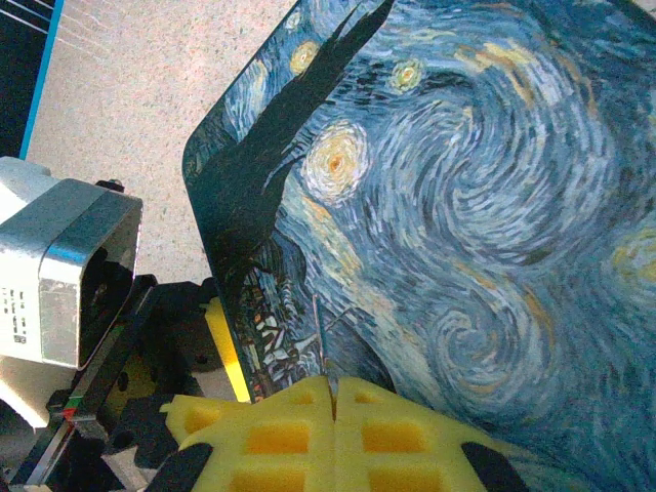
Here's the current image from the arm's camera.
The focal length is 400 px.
Which one is deeper in the image, the surface at (287, 312) or the surface at (78, 277)? -> The surface at (287, 312), it's more distant.
how far away is the surface at (138, 215) from the surface at (510, 60) -> My estimate is 112 mm.
Quick check: how far is the surface at (548, 206) from the surface at (287, 312)? -> I'd say 72 mm.
Quick one: depth of the surface at (548, 206)? -> Roughly 78 mm from the viewpoint.
Depth estimate for the surface at (510, 60), please. -> Roughly 86 mm.
If I'm looking through this camera, how far away is the surface at (40, 403)? -> Estimated at 129 mm.
Where along the depth axis is the surface at (138, 215), counting from the camera? -> About 127 mm.
In three-dimensional space, how far apart are the surface at (78, 277) and the surface at (40, 403)? -> It's about 66 mm.
